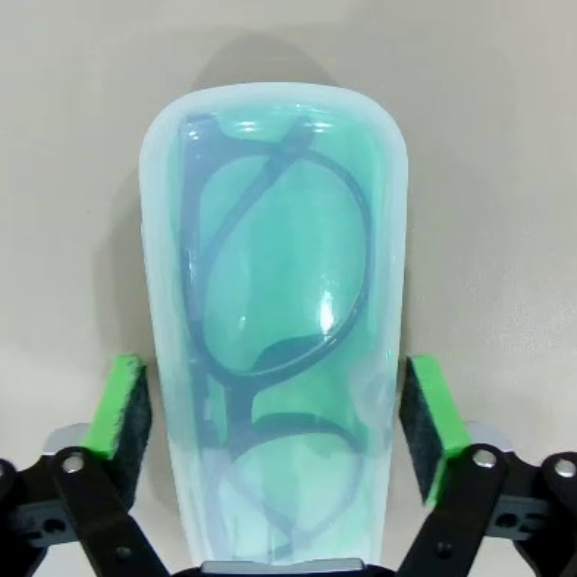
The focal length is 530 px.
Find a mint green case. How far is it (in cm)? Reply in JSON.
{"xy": [275, 181], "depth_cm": 12.0}
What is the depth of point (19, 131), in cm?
13.1
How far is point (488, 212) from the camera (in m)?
0.15
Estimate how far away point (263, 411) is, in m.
0.13
